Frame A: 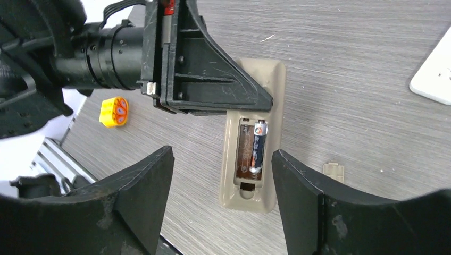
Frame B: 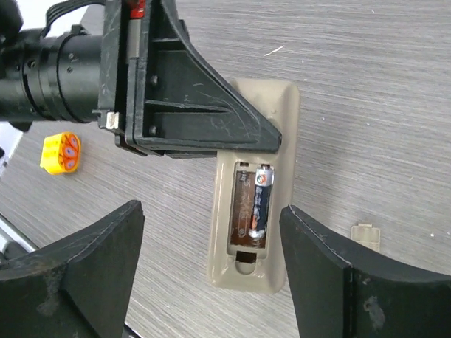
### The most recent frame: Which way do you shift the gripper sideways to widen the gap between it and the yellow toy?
right

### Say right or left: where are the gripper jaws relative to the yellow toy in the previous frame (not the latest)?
right

